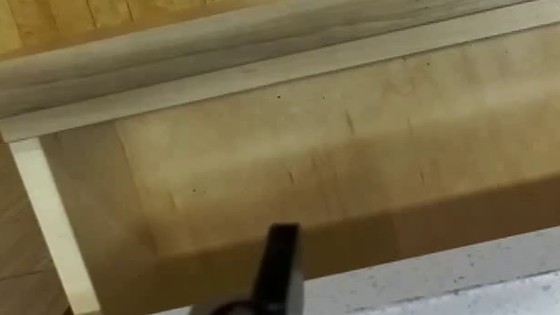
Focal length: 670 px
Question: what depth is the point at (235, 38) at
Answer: 25.4 cm

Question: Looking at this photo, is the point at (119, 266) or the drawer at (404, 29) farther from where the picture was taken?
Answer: The point at (119, 266)

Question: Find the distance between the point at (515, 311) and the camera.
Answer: 23.3 cm

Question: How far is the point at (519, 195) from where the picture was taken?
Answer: 36.9 cm

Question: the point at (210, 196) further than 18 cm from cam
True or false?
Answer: True

